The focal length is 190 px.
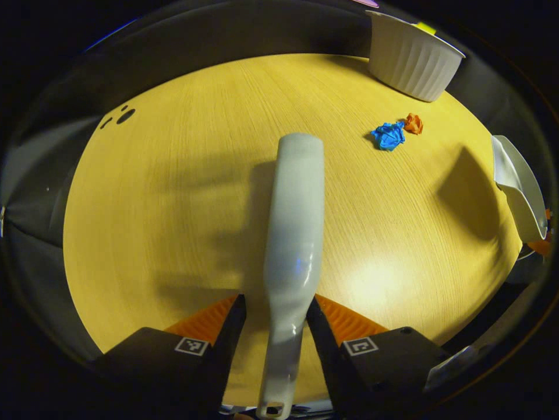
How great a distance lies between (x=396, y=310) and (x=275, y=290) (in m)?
0.144

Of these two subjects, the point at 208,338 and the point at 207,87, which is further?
the point at 207,87

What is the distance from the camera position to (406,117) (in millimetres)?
238

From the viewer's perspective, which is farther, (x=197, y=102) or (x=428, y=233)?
(x=197, y=102)

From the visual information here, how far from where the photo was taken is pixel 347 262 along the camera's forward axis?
160mm

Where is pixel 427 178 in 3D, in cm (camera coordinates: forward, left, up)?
(19.1, -20.1, 5.0)

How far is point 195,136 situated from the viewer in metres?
0.220

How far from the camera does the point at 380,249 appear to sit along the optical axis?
163 millimetres

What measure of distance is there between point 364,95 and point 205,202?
0.340m

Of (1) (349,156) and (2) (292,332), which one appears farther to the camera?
(1) (349,156)

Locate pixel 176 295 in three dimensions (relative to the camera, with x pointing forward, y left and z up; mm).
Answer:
(149, 104, -98)

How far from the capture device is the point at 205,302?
0.147m

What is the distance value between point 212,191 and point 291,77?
0.996 ft

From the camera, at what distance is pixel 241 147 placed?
0.210m

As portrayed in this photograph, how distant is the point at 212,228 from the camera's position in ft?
0.570

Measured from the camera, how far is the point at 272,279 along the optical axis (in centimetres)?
10.8

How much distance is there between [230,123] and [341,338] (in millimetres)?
283
